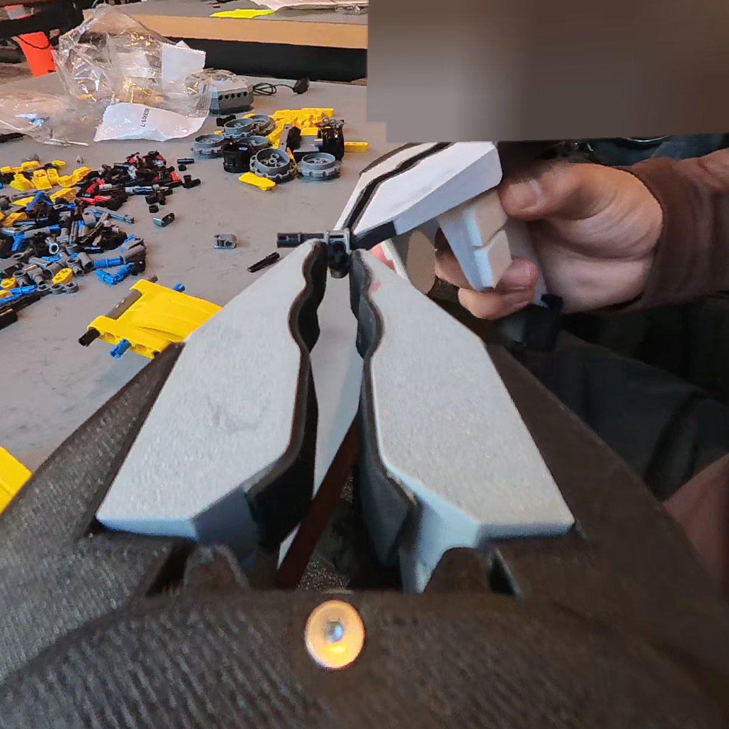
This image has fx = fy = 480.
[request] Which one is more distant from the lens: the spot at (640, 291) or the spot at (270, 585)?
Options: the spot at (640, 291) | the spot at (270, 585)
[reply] the spot at (640, 291)
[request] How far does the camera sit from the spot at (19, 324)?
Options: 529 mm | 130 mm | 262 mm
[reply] 262 mm
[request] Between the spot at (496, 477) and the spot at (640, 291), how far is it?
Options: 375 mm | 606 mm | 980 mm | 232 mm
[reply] 232 mm
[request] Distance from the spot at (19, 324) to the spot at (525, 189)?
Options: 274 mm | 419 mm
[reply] 274 mm
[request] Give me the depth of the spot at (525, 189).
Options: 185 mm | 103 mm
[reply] 185 mm
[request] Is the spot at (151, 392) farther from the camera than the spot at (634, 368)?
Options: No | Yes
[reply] No
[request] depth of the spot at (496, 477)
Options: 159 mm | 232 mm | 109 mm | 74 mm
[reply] 74 mm
